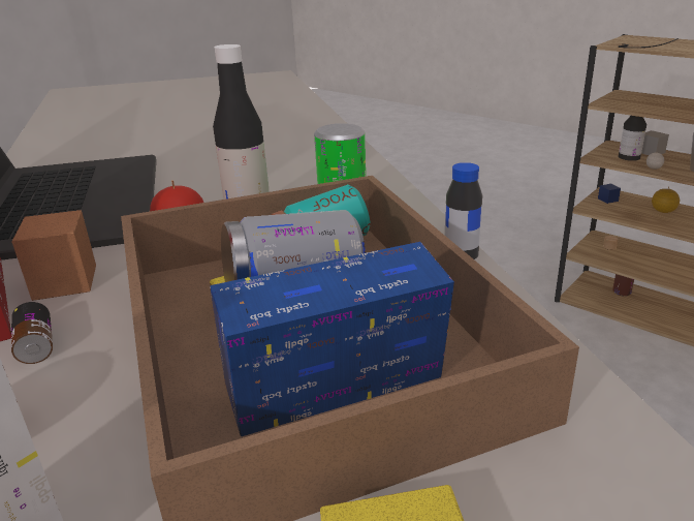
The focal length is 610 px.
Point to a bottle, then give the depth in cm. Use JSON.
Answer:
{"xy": [238, 130], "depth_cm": 74.0}

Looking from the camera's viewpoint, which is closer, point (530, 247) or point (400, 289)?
point (400, 289)

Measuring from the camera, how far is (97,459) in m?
0.466

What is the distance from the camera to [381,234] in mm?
753

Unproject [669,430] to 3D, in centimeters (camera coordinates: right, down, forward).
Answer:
(25.2, 13.2, 45.8)

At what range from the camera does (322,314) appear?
1.423 ft

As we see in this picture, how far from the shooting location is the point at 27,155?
1139 millimetres

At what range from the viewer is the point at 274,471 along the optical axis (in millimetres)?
381

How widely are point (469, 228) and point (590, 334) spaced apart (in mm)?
1304

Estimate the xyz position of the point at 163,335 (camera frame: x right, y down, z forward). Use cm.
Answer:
(-17.8, 7.3, 60.2)

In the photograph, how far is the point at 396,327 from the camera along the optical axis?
46.8cm

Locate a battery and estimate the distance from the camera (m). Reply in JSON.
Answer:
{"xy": [31, 333], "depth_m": 0.563}

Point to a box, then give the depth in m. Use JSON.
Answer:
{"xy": [330, 333], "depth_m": 0.447}

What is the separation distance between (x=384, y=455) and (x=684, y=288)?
161.0 cm

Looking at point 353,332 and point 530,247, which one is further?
point 530,247

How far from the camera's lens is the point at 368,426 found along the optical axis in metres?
0.393

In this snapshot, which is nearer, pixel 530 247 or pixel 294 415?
pixel 294 415

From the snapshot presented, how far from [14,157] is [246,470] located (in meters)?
0.981

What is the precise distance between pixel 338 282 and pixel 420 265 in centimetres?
7.0

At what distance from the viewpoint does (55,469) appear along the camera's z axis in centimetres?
45.9
